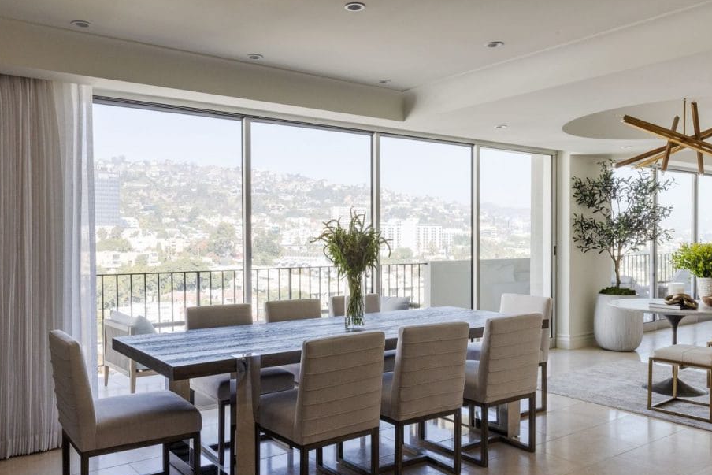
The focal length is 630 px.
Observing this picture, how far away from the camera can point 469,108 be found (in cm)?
516

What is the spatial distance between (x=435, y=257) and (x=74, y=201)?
12.5ft

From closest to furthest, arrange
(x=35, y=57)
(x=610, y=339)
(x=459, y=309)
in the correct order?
1. (x=35, y=57)
2. (x=459, y=309)
3. (x=610, y=339)

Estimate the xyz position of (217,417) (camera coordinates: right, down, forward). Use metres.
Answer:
(-1.10, 1.43, 5.03)

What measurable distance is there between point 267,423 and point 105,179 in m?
2.55

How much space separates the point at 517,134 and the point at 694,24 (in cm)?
291

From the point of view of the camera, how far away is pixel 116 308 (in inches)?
198

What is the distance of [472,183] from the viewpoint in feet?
23.5

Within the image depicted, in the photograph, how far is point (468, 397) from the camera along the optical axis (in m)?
3.95

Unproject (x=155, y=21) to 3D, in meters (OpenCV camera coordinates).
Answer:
(-1.21, -1.30, 3.80)

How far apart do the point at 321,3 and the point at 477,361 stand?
2655 mm

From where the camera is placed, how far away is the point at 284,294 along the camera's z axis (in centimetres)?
587

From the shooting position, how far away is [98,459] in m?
4.00

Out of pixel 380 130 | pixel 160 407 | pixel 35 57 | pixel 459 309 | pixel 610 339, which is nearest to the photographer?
pixel 160 407

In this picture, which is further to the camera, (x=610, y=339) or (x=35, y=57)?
(x=610, y=339)

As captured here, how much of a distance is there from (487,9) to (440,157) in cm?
335

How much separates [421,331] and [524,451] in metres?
1.39

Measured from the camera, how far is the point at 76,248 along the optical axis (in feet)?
14.2

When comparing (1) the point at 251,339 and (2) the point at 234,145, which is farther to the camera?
(2) the point at 234,145

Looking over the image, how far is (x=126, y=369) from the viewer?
190 inches

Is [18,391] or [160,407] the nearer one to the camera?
[160,407]

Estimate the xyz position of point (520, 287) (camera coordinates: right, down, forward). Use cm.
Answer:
(201, 62, 782)

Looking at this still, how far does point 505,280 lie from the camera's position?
7602 mm
